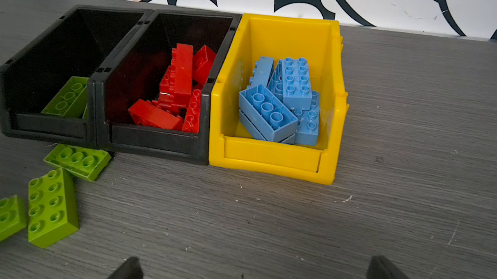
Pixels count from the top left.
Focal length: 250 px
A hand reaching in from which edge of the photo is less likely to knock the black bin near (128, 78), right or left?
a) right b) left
a
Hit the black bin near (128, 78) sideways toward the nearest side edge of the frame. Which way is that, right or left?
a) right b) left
b
